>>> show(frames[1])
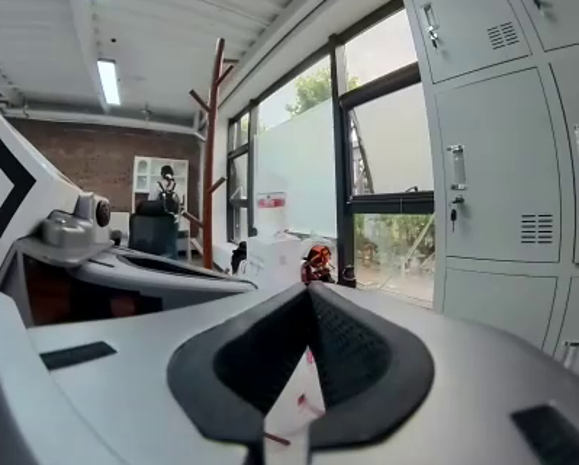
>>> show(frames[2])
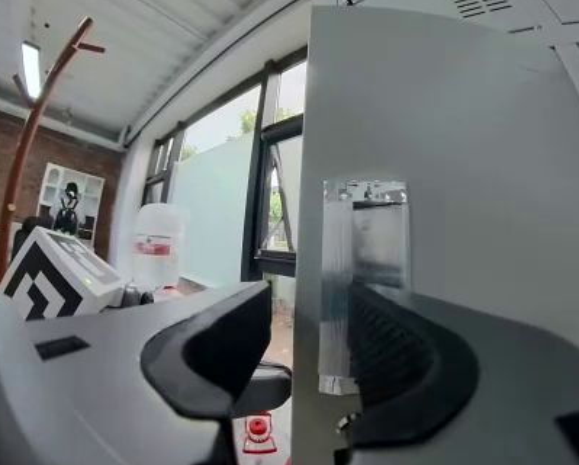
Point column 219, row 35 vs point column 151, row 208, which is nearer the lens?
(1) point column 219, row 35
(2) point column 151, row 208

2

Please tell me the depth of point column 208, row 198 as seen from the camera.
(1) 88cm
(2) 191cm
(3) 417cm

2

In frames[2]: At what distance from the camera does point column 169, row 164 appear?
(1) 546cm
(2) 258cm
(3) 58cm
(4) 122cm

2

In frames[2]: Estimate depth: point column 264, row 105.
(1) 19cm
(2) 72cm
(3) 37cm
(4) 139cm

4

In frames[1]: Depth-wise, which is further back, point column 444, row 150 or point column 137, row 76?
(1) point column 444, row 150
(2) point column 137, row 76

2

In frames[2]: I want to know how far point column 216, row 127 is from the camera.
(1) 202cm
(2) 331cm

1

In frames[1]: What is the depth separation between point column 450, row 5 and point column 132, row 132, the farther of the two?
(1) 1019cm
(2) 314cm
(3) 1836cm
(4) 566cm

2

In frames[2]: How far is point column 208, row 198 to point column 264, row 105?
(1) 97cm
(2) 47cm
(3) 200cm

1

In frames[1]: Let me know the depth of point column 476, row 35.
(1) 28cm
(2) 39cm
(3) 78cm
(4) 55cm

1

